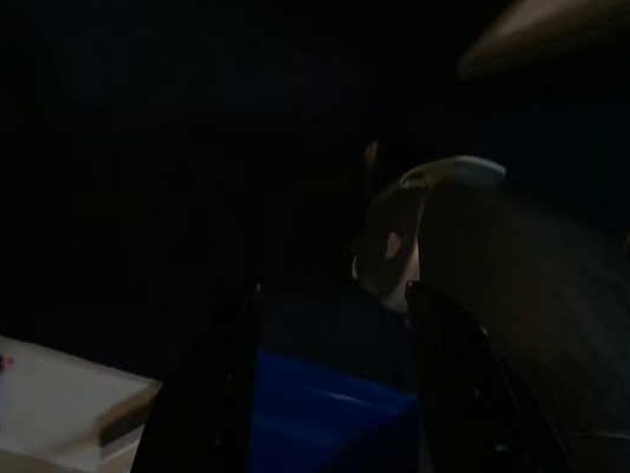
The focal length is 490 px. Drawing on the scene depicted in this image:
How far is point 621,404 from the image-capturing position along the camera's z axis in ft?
0.343

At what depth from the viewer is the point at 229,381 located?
0.268ft

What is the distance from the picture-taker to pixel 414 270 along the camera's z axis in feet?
0.795

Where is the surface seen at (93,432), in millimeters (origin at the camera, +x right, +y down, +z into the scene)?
(-222, 197, 477)

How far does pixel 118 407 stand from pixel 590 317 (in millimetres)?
472

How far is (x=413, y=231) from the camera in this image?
0.824ft

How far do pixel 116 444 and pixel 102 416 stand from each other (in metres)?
0.032

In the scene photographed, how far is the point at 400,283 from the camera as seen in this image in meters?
0.243

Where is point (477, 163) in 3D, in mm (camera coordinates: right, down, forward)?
(87, -39, 263)

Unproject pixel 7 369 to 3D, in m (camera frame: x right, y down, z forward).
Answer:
(-0.300, 0.130, 0.464)

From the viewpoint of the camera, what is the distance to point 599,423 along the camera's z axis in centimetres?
10.1

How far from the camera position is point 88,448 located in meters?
0.477

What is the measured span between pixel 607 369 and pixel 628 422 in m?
0.014

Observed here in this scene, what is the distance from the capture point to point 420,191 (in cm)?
26.7

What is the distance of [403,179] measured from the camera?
0.294 meters
